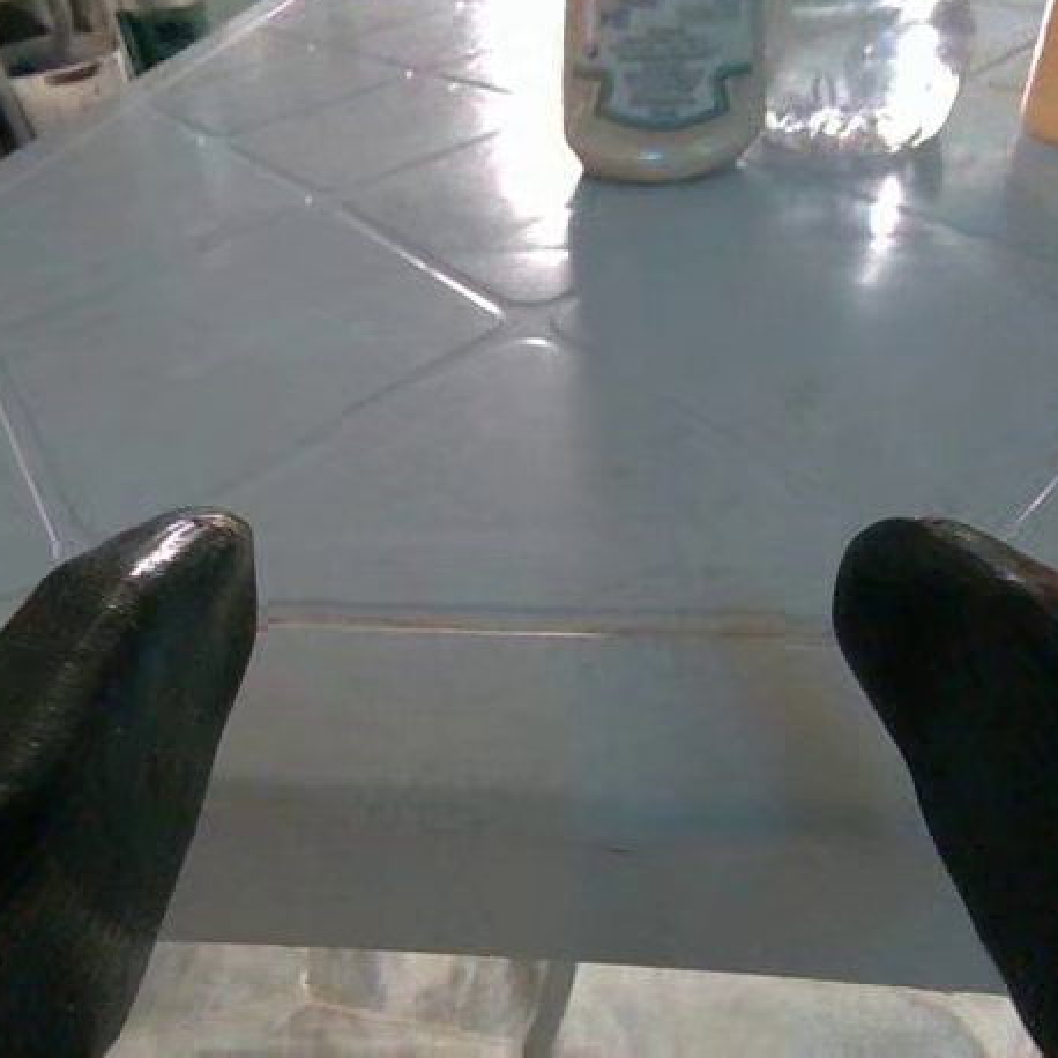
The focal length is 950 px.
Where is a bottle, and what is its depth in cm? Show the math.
Location: (661, 75)
Opposite edges: (564, 65), (763, 65)
Apparent span = 763 − 564 = 199 px
Real span ≈ 5.6 cm
Depth = focal length × real span ÷ apparent span = 950 × 5.6 ÷ 199 = 26.7 cm
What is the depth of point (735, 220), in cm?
25.4
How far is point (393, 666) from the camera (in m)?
0.13
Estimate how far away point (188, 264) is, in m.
0.26
